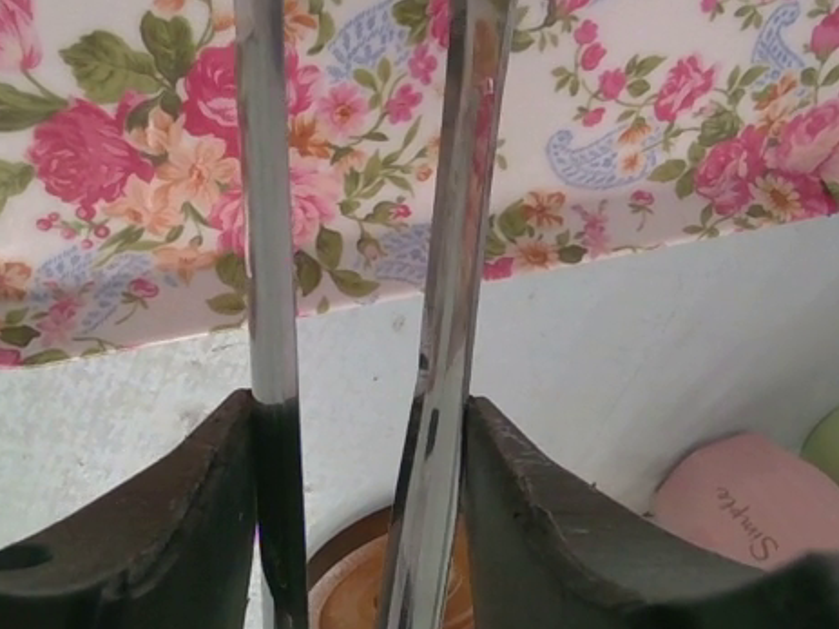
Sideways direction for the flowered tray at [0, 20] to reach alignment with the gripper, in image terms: right.
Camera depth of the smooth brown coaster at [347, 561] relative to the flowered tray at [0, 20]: farther.
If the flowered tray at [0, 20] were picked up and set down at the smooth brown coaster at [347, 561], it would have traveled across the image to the right.
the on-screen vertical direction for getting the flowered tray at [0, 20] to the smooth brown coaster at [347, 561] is down
